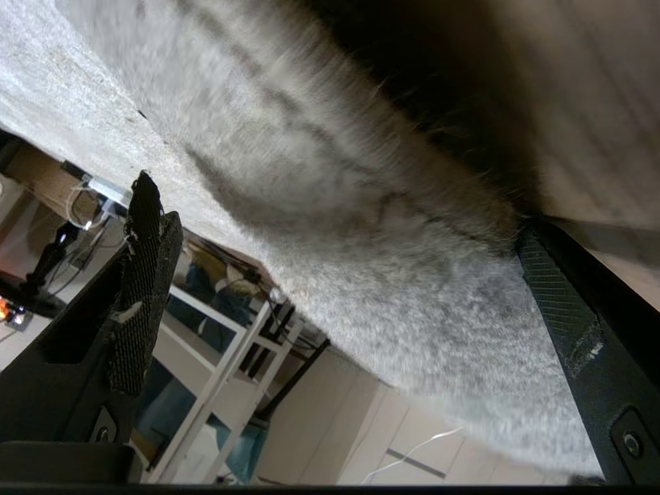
the surface at 205,269 depth value: 6 ft
range to the surface at 273,458: 8 ft
front-most of the surface at 6,238, the surface at 182,313: the surface at 182,313
measured depth of the surface at 194,337: 5 ft
the surface at 305,368 camera depth: 7 ft
the surface at 260,333 camera depth: 4 ft
